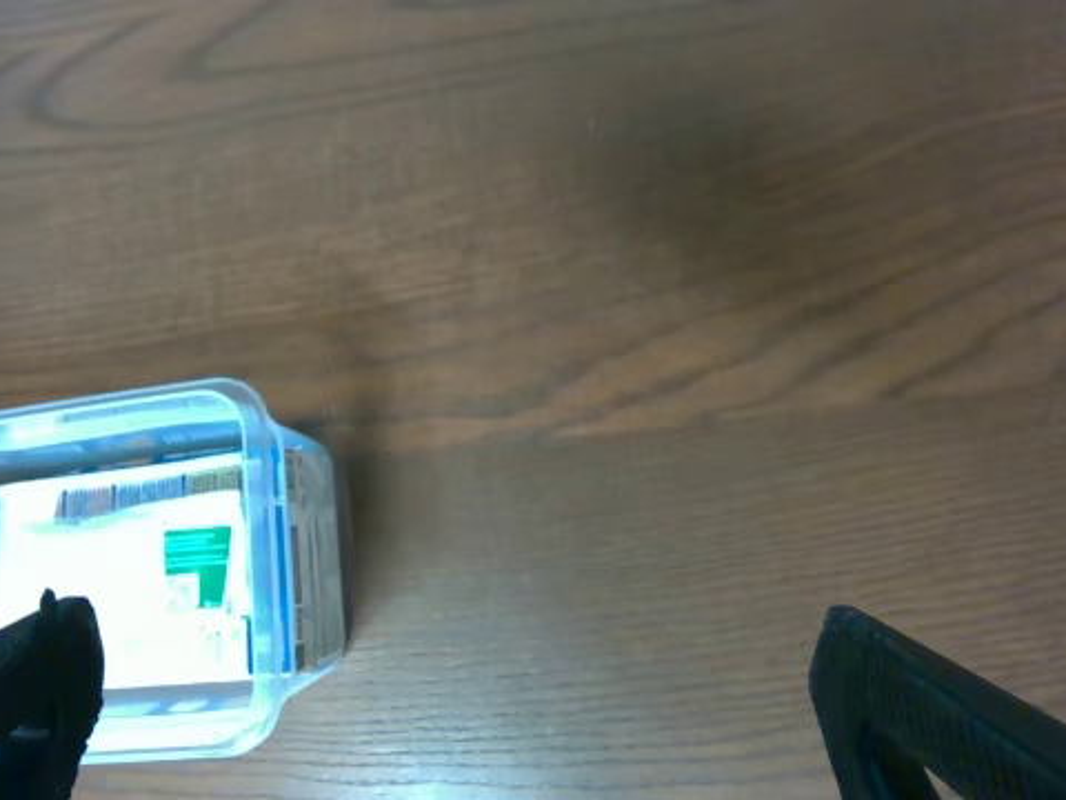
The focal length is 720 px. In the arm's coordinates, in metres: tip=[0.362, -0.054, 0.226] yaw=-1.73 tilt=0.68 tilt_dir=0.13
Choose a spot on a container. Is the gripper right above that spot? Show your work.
Container: at (147, 425)
Spot straight below the gripper: (578, 587)
Offset right in the picture: about -0.170 m
Offset up in the picture: about 0.065 m
Picture right, in the arm's axes = (cos(yaw), sin(yaw)) = (cos(-1.73), sin(-1.73)) = (-0.159, -0.987)
Picture up, in the arm's axes = (-sin(yaw), cos(yaw)) = (0.987, -0.159)
Move = offset right * picture right + offset up * picture up = -0.170 * (-0.159, -0.987) + 0.065 * (0.987, -0.159) = (0.091, 0.157) m
Target = tip + move = (0.362, -0.054) + (0.091, 0.157) = (0.453, 0.103) m
Distance to move = sqrt(0.091^2 + 0.157^2) = 0.181 m
Lined up (within 0.02 m)? 0.181 >= 0.02, so no
